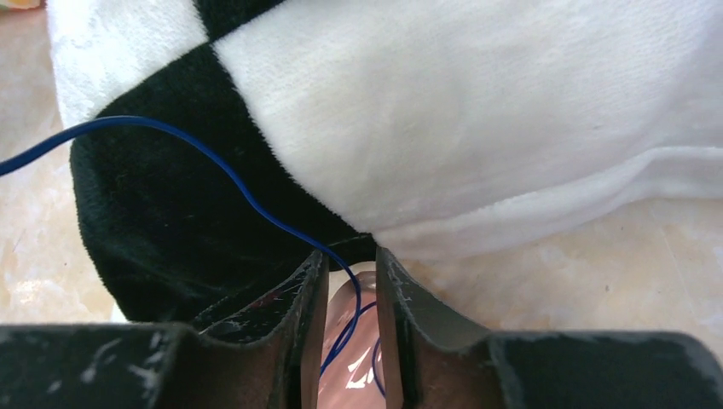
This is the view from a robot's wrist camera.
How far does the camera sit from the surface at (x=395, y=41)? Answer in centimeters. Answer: 9.0 cm.
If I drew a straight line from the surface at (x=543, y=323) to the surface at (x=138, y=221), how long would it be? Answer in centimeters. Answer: 21.5 cm.
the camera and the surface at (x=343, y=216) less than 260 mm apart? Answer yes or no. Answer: Yes.
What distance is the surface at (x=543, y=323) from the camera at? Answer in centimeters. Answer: 21.4 cm.
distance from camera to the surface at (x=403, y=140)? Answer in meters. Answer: 0.105 m.
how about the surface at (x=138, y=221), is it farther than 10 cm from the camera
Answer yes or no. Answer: Yes.
